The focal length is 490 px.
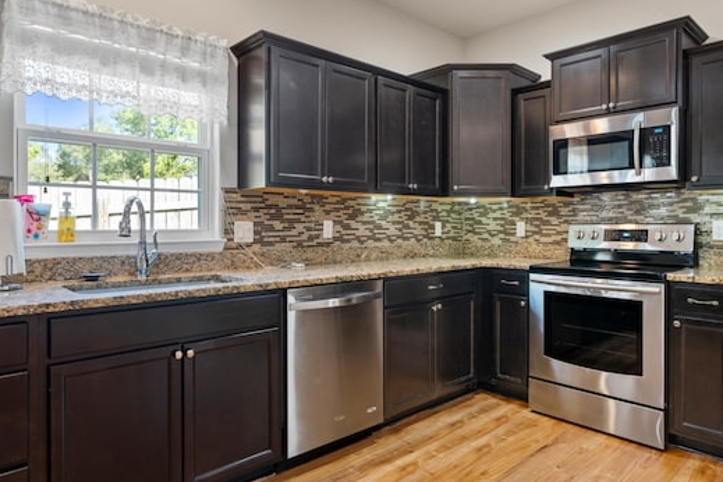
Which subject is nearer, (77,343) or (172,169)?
(77,343)

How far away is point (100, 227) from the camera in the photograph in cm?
256

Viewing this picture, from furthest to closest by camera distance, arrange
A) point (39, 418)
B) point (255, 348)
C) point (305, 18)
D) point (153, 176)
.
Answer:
point (305, 18) > point (153, 176) > point (255, 348) > point (39, 418)

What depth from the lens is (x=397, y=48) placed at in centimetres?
380

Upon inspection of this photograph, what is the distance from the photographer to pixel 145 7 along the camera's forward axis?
2562 millimetres

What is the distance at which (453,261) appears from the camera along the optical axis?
3533 mm

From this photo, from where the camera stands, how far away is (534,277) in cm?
308

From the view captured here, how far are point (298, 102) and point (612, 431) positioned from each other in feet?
8.38

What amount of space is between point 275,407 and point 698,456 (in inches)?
84.9

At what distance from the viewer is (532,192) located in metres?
3.49

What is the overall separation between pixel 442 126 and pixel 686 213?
1.72 m

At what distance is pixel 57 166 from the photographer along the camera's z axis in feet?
7.96

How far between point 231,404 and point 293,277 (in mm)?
630

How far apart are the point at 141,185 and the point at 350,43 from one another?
1742mm

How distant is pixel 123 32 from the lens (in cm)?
246

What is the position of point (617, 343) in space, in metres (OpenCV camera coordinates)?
(1.45, 0.58, 2.75)

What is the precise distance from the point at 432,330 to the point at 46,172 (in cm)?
223

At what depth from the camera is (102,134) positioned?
253 cm

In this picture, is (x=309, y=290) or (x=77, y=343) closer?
(x=77, y=343)

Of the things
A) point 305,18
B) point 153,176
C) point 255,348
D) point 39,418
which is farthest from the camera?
point 305,18

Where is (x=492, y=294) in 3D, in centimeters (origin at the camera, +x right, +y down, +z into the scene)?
(90, 37, 337)

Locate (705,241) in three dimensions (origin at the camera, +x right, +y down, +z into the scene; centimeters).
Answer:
(212, 1, 293)
